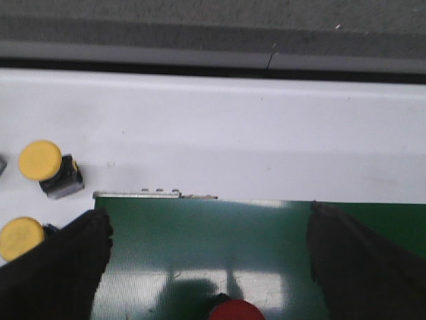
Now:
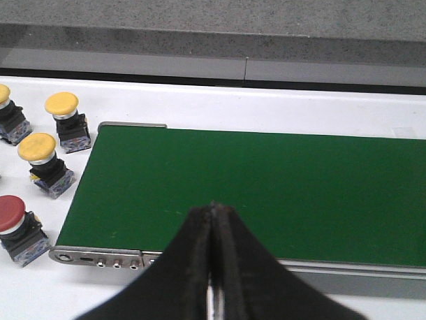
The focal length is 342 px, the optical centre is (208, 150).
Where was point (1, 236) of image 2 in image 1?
out of view
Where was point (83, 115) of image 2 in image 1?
[69, 157]
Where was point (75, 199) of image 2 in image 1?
hidden
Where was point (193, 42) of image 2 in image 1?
[205, 37]
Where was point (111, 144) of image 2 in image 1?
[116, 225]
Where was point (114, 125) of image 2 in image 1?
[116, 193]
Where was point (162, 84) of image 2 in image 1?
[162, 77]
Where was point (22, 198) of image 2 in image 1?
hidden
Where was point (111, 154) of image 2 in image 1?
[117, 241]
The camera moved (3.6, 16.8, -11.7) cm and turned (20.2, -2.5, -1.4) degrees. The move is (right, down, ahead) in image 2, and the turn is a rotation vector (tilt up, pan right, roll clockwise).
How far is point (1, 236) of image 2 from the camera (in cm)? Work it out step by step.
In image 1: out of view, so can't triangulate
Depth ~ 31.5 cm
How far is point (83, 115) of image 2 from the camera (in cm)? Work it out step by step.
In image 1: (69, 157)
Lens distortion: small
Corrected for the turn = (69, 157) rotated by (-20.2, 2.5, 1.4) degrees = (75, 279)
Shift in y = 279 - 115 = 164 px
Pixels from centre = 279 - 150 = 129 px
Depth = (focal length * move down - pixels from centre * move ahead) / shift = (342 * 16.8 - 129 * (-11.7)) / 164 = (5745.6 - (-1509.3)) / 164 = 7254.9 / 164 = 44.2 cm
